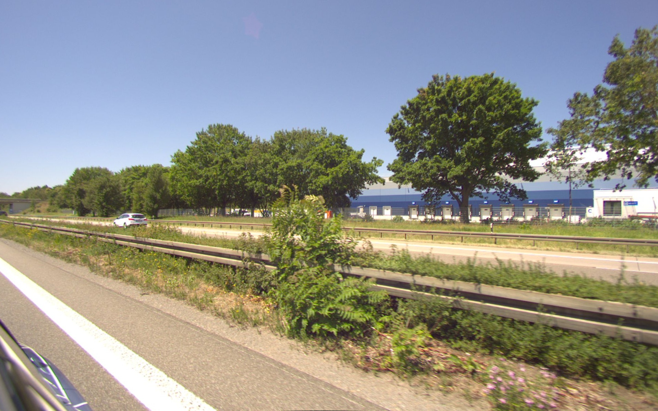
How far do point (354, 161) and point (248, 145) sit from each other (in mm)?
33717

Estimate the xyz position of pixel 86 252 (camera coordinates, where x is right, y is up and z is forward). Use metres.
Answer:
(-7.65, -1.51, 11.00)

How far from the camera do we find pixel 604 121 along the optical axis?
30310 mm

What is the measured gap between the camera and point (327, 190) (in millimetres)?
54554

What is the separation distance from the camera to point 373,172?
51.4 metres

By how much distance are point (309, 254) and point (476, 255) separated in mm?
9565

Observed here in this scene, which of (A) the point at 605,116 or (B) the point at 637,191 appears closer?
(A) the point at 605,116

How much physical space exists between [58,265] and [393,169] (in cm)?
3236

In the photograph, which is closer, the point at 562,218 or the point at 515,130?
the point at 562,218

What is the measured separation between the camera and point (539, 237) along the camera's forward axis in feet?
61.8

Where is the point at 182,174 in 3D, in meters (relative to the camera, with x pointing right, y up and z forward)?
(-27.84, 5.62, 67.13)

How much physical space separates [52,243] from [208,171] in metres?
47.0

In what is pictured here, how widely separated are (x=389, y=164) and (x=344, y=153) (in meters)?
8.21

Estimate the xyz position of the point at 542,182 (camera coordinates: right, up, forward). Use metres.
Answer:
(50.76, 4.93, 79.40)

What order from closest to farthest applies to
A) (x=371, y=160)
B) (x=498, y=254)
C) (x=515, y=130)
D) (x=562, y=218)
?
(x=498, y=254) < (x=562, y=218) < (x=515, y=130) < (x=371, y=160)

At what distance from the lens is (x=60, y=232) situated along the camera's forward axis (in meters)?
14.9

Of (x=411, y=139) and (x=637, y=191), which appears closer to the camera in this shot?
(x=411, y=139)

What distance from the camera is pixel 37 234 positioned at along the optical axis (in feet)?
56.7

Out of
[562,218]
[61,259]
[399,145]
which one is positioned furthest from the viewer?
[399,145]

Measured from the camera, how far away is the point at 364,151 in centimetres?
5111

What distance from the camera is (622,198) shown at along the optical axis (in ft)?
204

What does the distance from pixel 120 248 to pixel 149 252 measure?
85 cm

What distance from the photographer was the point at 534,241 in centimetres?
1916
